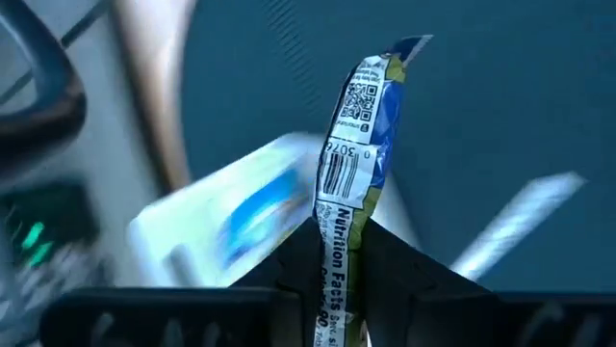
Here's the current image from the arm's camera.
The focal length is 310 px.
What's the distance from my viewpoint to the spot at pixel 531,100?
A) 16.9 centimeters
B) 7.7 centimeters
A
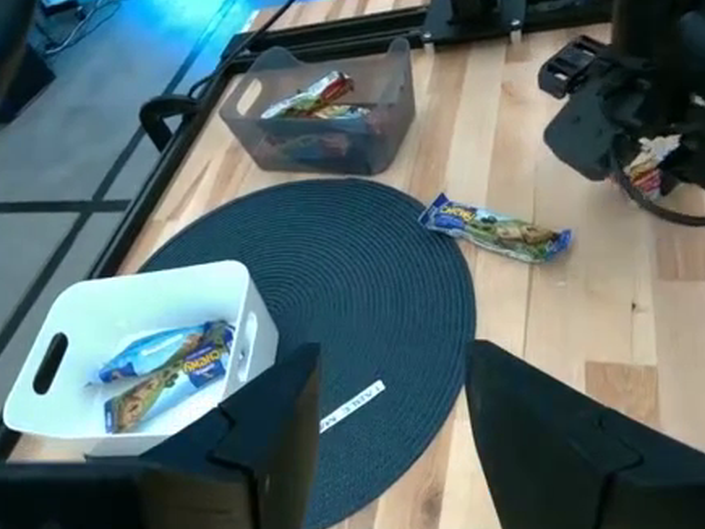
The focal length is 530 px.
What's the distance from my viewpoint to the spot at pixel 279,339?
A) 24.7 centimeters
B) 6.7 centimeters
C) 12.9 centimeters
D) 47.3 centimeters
D
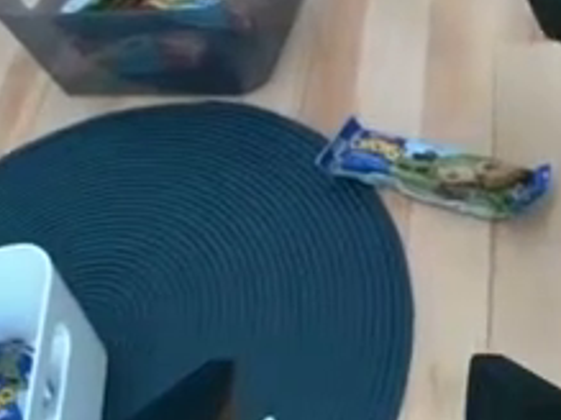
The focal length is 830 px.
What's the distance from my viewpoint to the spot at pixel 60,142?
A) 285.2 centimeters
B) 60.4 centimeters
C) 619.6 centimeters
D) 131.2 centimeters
B
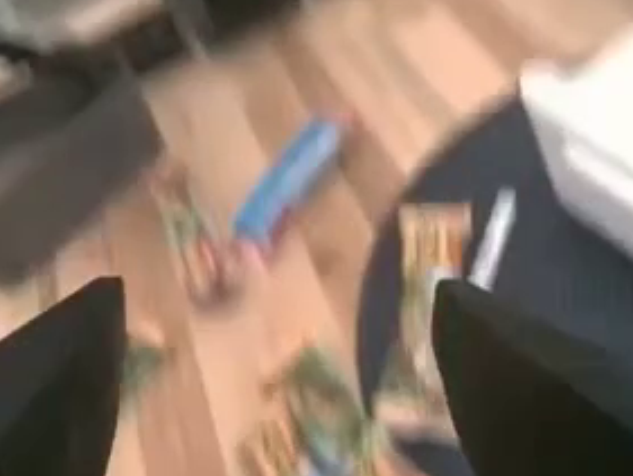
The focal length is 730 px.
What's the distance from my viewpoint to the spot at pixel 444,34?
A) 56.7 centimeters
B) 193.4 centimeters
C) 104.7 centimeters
A
